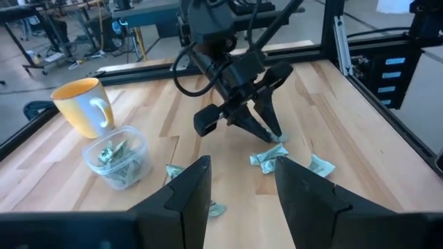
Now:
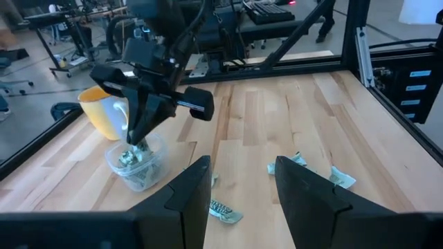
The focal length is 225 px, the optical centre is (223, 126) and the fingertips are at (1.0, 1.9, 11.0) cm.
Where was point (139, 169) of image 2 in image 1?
[119, 167]
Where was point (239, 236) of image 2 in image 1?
[224, 229]
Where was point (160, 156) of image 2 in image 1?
[141, 152]
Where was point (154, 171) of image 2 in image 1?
[136, 168]
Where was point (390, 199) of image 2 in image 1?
[368, 184]
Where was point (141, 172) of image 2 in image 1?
[122, 169]
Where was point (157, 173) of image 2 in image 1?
[139, 169]
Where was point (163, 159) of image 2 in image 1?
[144, 155]
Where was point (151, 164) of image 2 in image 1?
[132, 161]
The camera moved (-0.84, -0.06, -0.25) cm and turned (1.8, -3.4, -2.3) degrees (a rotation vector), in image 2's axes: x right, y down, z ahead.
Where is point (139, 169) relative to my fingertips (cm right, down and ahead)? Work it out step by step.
Same point in image 1: (119, 167)
Lens distortion: small
Corrected for the turn = (119, 167) rotated by (-1.8, 3.4, 2.3) degrees = (133, 169)
Parallax in x = 133 - 139 = -6 px, too small to triangulate
Depth by eye ~ 31.1 cm
Right of the camera = (x - centre x) * depth / focal length = (139 - 223) * 31.1 / 225 = -11.6 cm
Down from the camera = (y - centre y) * depth / focal length = (169 - 126) * 31.1 / 225 = 5.9 cm
From the fingertips = (right, down, depth) - fingertips = (-11.6, 5.9, 31.1) - (1.0, 1.9, 11.0) = (-12.6, 4.0, 20.1) cm
Would closing now pinch that exact spot? no
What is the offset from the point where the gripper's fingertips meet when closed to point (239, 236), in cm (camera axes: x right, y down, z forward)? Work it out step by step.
Same point in image 1: (224, 229)
Lens distortion: small
Corrected for the turn = (224, 229) rotated by (-1.8, 3.4, 2.3) degrees = (233, 238)
Parallax in x = 233 - 239 = -6 px, too small to triangulate
Depth by eye ~ 26.1 cm
Right of the camera = (x - centre x) * depth / focal length = (239 - 223) * 26.1 / 225 = 1.9 cm
Down from the camera = (y - centre y) * depth / focal length = (236 - 126) * 26.1 / 225 = 12.8 cm
From the fingertips = (right, down, depth) - fingertips = (1.9, 12.8, 26.1) - (1.0, 1.9, 11.0) = (0.9, 10.9, 15.1) cm
Would closing now pinch that exact spot? no
